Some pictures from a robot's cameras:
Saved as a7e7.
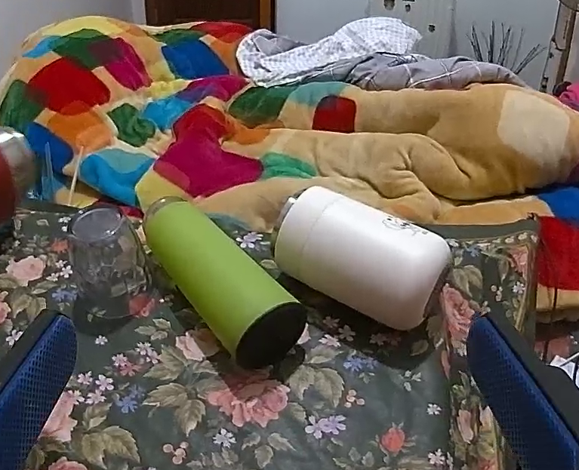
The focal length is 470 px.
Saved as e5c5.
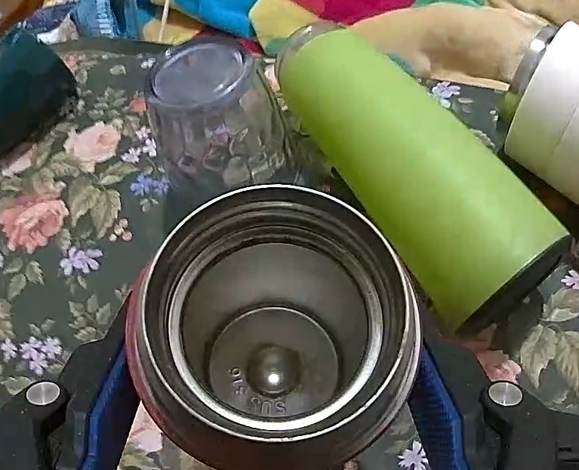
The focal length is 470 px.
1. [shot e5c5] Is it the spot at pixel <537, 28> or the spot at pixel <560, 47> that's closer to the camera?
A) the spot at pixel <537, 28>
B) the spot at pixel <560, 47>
B
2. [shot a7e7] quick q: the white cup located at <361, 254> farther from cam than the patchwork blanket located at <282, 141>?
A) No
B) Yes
A
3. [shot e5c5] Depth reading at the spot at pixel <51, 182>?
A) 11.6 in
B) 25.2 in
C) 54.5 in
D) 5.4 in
A
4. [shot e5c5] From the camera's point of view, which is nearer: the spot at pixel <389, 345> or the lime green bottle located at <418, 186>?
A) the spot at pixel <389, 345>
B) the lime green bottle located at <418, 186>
A
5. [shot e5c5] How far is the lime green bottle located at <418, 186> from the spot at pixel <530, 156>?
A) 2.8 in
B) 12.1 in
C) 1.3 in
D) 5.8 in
A
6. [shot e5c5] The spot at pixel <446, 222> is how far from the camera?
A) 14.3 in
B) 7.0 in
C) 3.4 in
B
